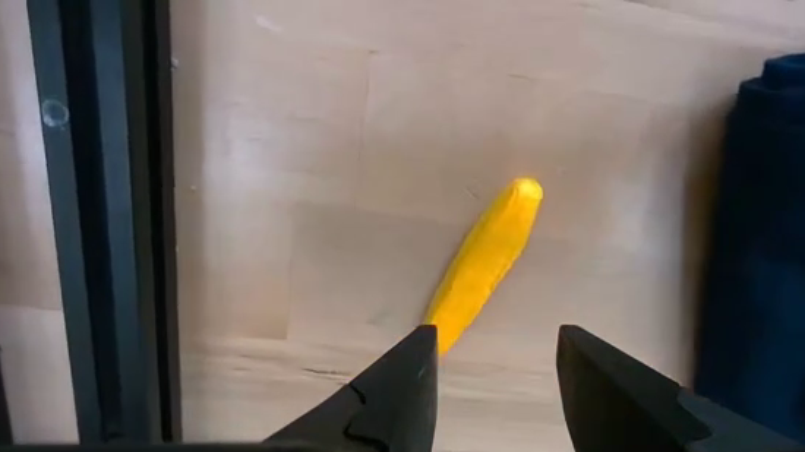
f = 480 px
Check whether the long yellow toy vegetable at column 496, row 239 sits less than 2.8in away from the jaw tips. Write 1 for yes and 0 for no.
1

